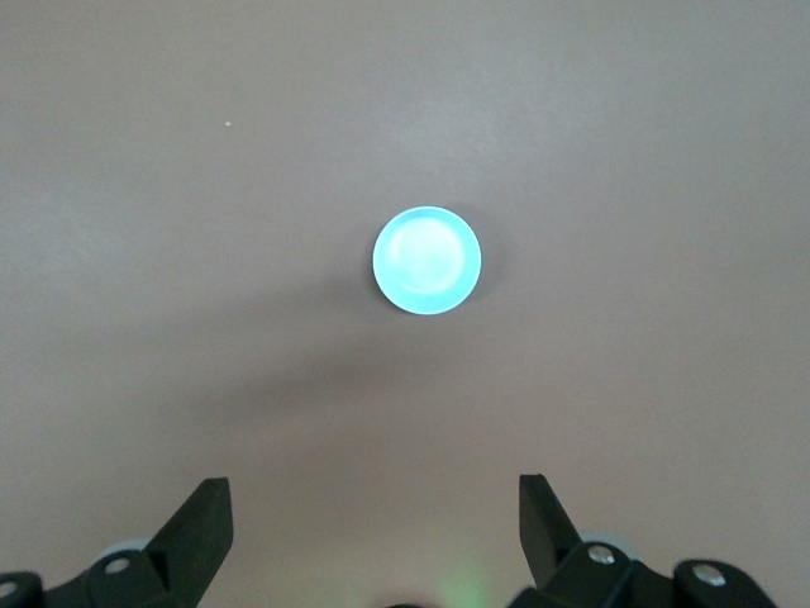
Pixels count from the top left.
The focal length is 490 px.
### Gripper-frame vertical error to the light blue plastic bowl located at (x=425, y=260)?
Up by 6.5 centimeters.

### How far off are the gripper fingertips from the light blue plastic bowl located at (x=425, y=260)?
43.2 centimeters.

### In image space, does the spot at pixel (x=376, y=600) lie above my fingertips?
No.

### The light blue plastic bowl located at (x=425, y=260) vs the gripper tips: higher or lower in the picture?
Higher.

